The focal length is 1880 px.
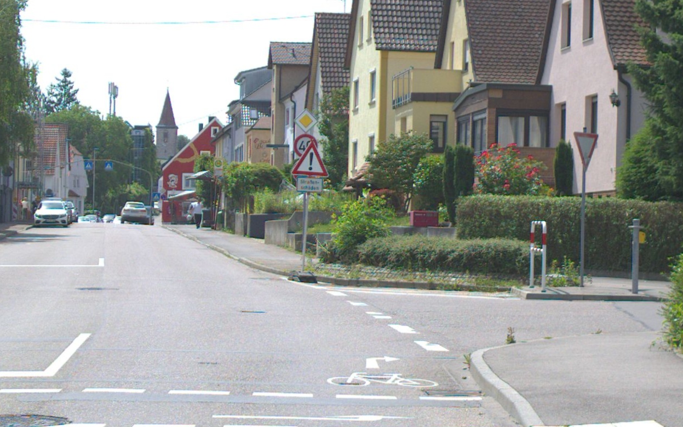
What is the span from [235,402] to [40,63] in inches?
2376

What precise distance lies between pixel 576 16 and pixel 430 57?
2620 cm

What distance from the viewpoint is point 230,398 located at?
15.8m

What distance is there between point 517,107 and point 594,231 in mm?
14735

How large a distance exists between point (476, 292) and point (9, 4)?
135 feet

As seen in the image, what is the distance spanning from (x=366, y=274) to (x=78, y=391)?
23897 millimetres

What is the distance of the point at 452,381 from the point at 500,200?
26.6m

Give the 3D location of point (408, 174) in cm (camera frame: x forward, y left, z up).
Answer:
(6611, -235, 135)

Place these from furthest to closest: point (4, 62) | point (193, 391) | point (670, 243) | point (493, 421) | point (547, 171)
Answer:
point (4, 62)
point (547, 171)
point (670, 243)
point (193, 391)
point (493, 421)

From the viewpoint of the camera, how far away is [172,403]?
50.3 feet

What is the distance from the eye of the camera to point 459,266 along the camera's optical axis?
3796cm

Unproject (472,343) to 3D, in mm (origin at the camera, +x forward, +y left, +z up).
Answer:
(23231, -1620, -1600)

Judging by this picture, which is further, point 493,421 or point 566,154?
point 566,154

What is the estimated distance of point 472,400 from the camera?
638 inches

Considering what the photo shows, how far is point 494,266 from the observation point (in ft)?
122

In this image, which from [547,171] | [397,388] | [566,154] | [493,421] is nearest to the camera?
[493,421]

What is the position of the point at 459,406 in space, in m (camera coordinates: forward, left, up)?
(15.83, -1.00, -1.61)

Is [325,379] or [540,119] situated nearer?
[325,379]

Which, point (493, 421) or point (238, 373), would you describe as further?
point (238, 373)

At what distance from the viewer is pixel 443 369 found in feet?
63.3

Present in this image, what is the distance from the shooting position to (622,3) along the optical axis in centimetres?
4940

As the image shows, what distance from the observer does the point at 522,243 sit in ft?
141

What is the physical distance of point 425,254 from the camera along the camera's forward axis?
38.5 metres
